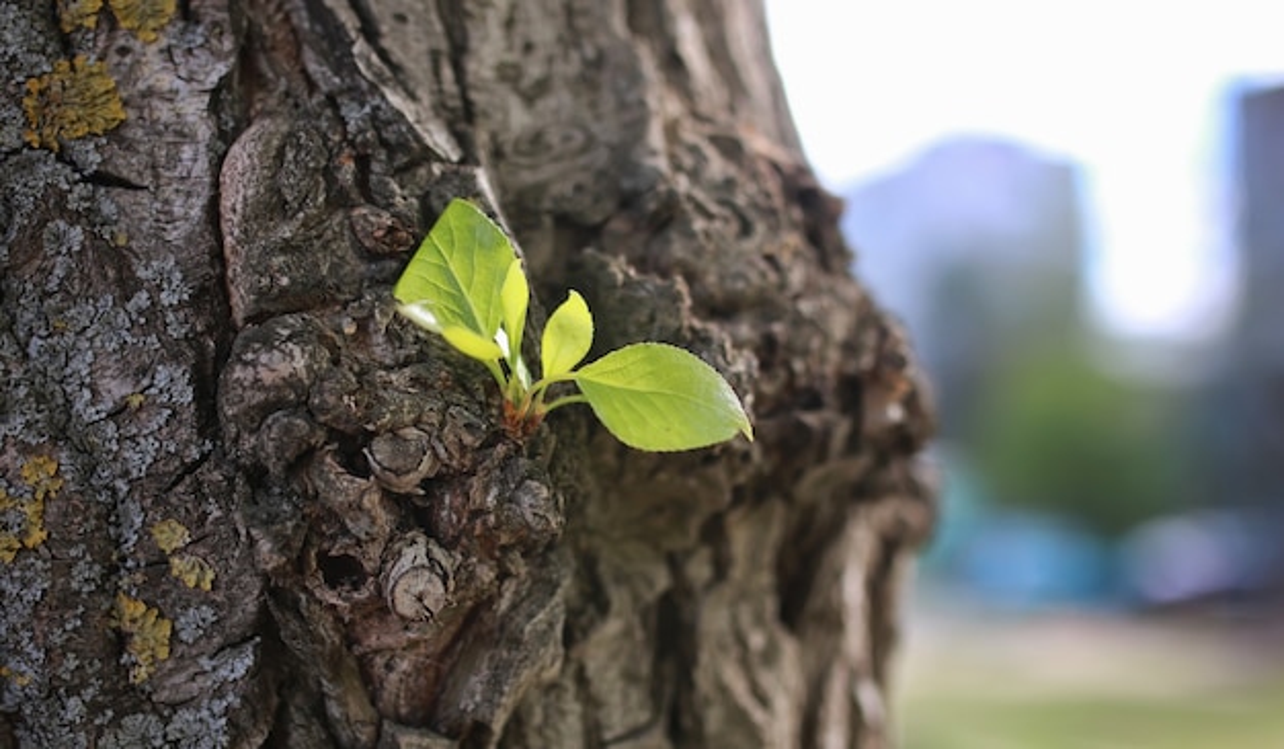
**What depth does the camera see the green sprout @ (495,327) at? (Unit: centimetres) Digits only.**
34.1

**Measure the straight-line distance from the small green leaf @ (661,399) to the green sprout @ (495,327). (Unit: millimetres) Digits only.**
37

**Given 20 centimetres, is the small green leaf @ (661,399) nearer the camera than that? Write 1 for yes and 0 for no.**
0

